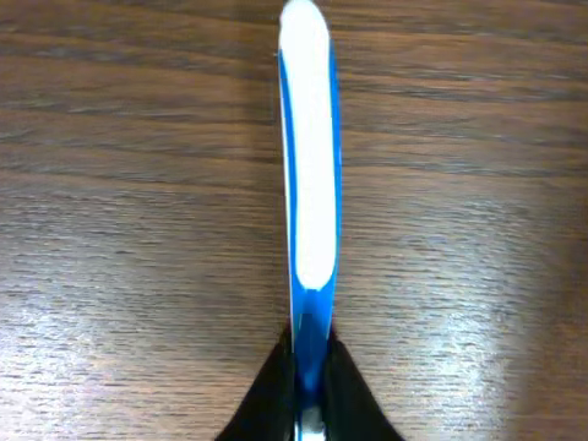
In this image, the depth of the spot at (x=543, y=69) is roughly 7 cm.
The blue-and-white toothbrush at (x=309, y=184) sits 7 cm from the camera.
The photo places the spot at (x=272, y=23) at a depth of 7 cm.
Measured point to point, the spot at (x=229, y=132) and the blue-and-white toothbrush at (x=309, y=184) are 2 cm apart.
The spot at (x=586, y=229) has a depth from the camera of 8 cm.
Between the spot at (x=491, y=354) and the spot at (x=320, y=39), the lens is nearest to the spot at (x=320, y=39).
